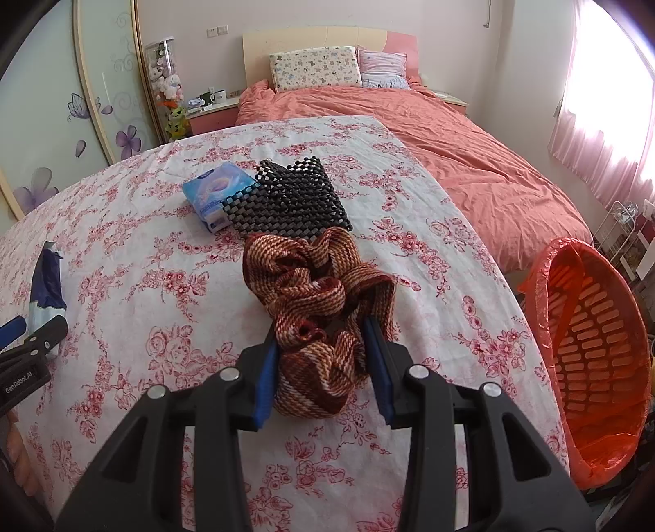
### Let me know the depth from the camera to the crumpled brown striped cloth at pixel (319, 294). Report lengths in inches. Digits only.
4.0

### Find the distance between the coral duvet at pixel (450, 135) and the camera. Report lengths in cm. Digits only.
100.3

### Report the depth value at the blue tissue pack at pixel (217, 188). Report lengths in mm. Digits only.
179

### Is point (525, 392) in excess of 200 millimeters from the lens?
No.

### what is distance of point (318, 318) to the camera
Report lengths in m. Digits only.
0.104

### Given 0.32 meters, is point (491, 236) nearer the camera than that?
No.

